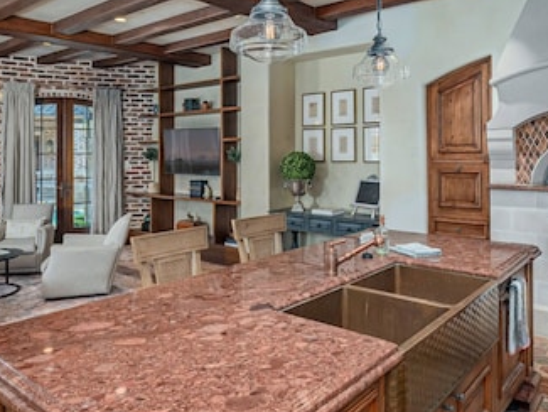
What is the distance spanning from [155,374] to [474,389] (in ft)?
4.86

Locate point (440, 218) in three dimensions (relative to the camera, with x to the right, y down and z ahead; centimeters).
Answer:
(156, 10, 458)

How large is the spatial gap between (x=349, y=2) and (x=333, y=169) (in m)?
2.00

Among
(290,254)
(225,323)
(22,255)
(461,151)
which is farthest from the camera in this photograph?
(22,255)

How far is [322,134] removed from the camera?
19.2 ft

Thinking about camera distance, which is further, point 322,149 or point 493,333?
point 322,149

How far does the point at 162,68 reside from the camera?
742cm

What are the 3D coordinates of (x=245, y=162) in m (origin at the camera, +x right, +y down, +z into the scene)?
(-0.36, -0.57, 6.13)

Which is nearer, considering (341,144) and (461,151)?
(461,151)

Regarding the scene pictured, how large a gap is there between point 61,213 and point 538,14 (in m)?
6.59

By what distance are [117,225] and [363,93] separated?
10.0 feet

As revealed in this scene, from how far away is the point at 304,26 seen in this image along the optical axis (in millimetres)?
4758

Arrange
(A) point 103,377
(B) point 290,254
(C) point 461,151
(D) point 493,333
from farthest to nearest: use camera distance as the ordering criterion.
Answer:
1. (C) point 461,151
2. (B) point 290,254
3. (D) point 493,333
4. (A) point 103,377

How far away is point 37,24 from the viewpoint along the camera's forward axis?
500 cm

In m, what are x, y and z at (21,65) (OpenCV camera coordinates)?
(-3.56, -2.00, 6.69)

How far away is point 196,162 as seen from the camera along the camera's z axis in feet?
22.7

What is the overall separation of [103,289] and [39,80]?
3.70m

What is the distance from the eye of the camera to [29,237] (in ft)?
19.6

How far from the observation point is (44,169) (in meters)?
7.15

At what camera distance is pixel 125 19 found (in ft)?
16.6

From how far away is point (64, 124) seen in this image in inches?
285

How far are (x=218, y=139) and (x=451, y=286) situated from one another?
4658 millimetres

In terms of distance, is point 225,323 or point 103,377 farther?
point 225,323
